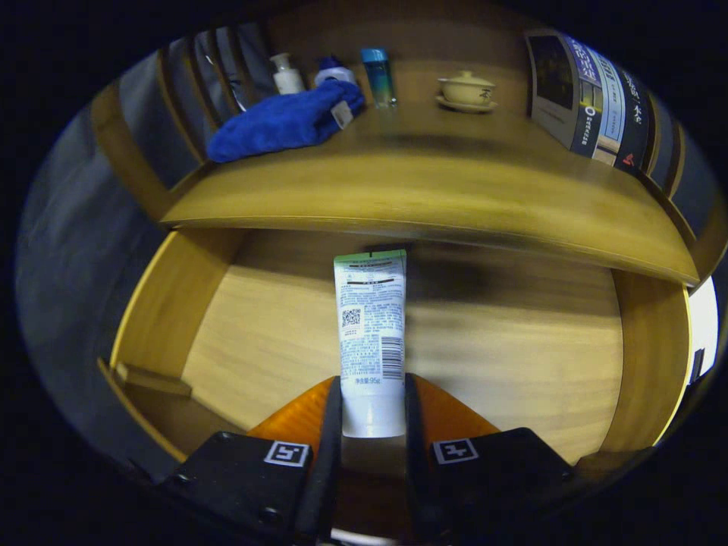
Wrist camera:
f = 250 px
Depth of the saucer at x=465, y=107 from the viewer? ~27.5 centimetres
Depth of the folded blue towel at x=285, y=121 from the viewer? ~23.0 centimetres
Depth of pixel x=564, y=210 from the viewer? ~12.5 centimetres
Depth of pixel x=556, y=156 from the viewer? ~17.6 centimetres
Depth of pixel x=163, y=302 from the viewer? ~20.4 centimetres
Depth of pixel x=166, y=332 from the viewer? ~20.8 centimetres
